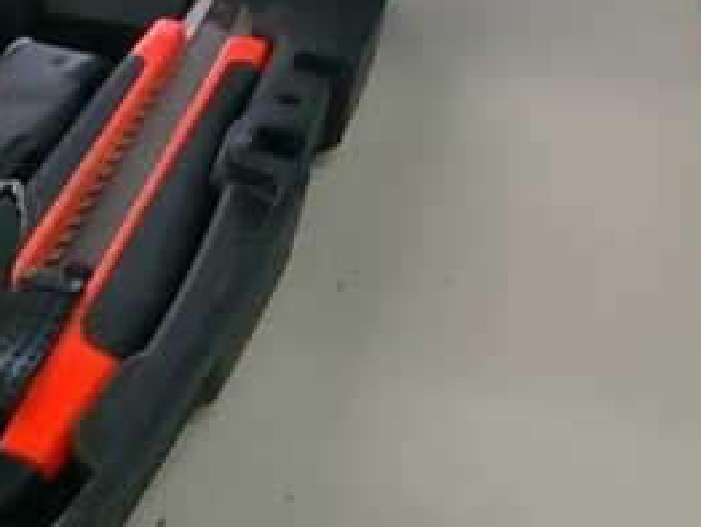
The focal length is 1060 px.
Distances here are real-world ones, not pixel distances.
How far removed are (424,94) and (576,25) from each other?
0.06 metres

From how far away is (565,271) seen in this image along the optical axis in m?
0.22

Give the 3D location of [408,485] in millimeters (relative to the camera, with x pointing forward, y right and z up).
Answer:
(181, 9, -37)

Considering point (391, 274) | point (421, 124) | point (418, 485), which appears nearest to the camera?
point (418, 485)

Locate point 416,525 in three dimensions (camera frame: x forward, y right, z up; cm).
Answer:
(17.5, 1.0, -4.2)

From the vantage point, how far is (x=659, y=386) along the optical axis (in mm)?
199

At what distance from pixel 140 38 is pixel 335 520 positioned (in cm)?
12.9

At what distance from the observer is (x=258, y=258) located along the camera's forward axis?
0.18 m

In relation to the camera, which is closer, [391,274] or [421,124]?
[391,274]

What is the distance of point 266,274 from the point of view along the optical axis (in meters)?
0.19

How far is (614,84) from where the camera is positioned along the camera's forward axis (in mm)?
268

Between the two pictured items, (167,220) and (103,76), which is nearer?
(167,220)

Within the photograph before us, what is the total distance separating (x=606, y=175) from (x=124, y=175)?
0.11 meters

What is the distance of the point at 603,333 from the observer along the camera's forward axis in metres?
0.21

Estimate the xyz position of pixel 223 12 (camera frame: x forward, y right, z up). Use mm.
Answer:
(250, -31, 61)

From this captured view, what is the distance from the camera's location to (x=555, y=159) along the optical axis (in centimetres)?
24.6

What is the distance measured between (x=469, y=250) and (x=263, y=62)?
6.2cm

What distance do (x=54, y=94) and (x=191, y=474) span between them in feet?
0.28

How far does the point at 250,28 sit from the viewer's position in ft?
0.79

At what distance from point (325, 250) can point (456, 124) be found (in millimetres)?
54

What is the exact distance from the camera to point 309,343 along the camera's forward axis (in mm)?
203

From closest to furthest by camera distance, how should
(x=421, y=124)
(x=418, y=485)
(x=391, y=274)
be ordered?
(x=418, y=485), (x=391, y=274), (x=421, y=124)
